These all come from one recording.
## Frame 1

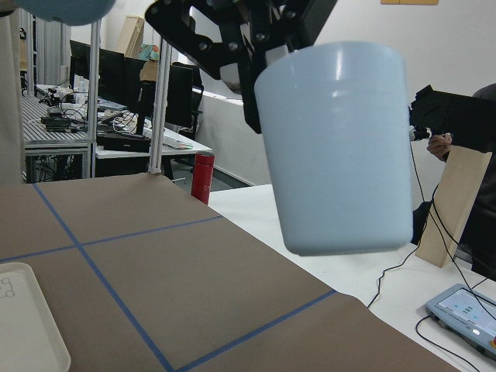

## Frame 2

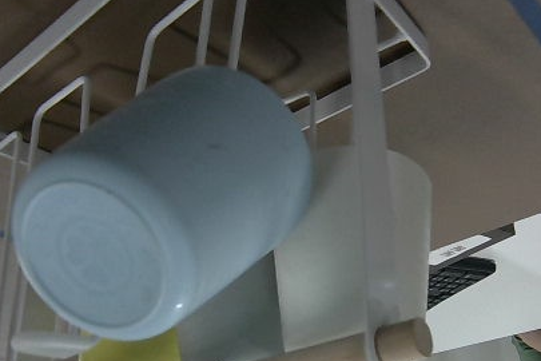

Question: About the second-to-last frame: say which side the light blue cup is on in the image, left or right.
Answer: right

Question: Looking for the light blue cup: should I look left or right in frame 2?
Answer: left

